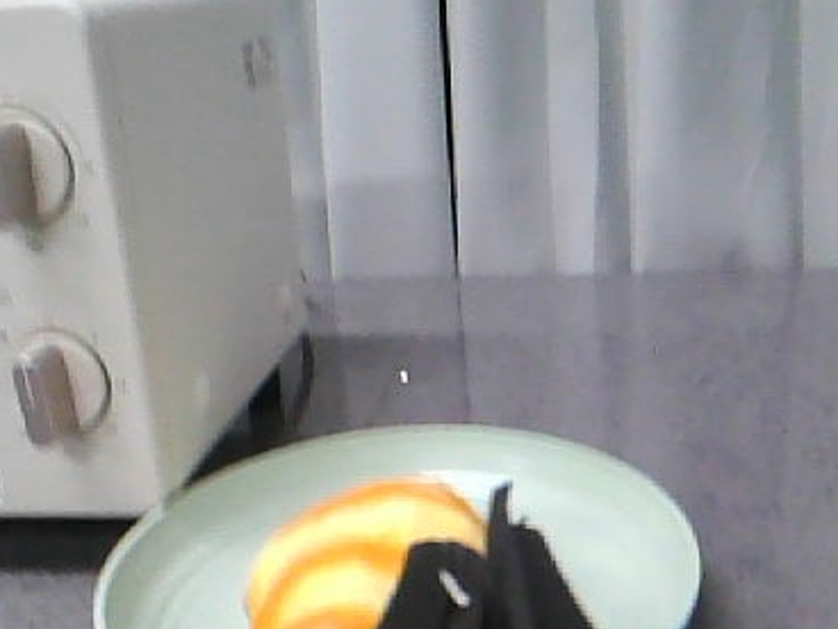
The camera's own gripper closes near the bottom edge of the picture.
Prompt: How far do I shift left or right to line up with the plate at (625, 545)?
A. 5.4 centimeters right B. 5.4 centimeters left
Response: A. 5.4 centimeters right

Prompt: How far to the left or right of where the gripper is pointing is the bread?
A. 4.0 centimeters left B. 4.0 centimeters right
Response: A. 4.0 centimeters left

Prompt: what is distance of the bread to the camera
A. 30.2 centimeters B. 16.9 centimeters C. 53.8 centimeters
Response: A. 30.2 centimeters

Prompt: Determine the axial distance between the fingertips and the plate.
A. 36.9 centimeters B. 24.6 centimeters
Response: B. 24.6 centimeters

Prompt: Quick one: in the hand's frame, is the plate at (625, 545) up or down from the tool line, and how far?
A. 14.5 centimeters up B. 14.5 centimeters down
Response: B. 14.5 centimeters down

